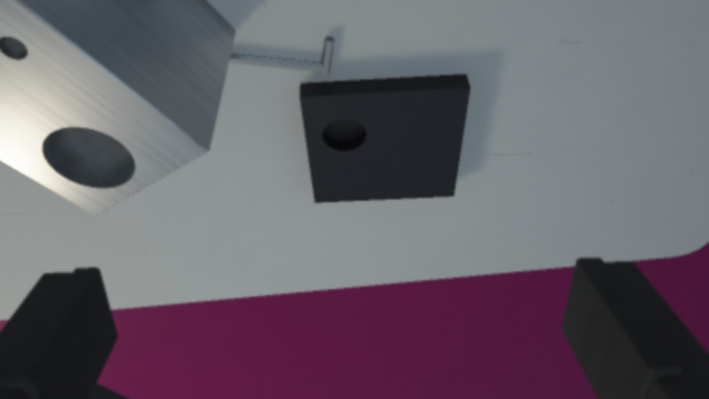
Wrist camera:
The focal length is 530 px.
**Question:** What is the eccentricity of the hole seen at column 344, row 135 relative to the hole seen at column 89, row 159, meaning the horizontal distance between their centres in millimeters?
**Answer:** 88 mm

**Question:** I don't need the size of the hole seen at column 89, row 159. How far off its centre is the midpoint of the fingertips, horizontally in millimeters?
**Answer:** 73 mm

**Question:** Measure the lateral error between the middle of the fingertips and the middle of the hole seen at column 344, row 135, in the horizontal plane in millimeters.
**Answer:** 47 mm

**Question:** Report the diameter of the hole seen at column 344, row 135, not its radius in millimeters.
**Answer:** 19 mm

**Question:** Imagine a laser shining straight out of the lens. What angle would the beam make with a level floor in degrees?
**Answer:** 39 degrees

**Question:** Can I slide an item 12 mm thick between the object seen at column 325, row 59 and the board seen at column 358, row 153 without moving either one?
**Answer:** no

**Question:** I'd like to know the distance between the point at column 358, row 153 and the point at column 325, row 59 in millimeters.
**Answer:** 48 mm

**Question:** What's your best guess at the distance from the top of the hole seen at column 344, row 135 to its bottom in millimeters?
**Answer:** 7 mm

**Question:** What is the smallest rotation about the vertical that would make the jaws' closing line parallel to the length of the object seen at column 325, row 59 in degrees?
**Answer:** 8 degrees

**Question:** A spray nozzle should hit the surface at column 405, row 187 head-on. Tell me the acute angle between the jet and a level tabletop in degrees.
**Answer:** 90 degrees

